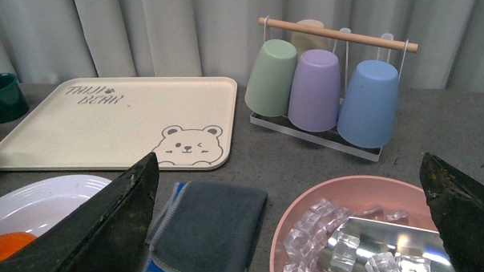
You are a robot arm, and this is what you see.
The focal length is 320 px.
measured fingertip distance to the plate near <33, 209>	0.434 m
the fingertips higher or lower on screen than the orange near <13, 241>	higher
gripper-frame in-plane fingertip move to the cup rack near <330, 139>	right: 0.110 m, then down: 0.260 m
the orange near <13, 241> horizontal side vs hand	left
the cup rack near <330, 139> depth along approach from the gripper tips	0.332 m
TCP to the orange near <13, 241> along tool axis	0.122 m
